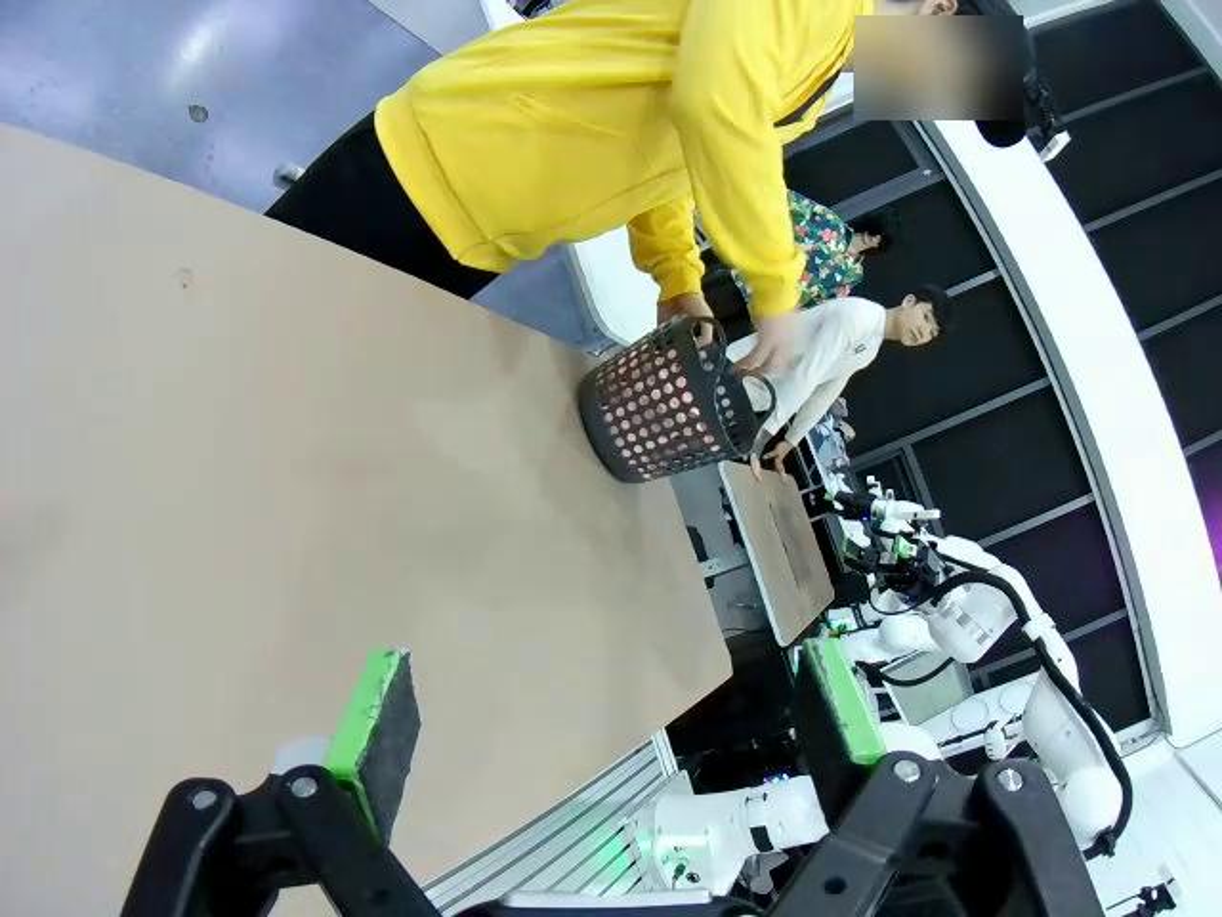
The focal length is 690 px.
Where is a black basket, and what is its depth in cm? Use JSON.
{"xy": [663, 409], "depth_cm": 95.3}
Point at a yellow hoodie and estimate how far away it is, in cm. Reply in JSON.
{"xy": [587, 119], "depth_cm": 72.5}
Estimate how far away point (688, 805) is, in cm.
100.5
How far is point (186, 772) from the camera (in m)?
0.334
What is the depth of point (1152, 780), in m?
3.029
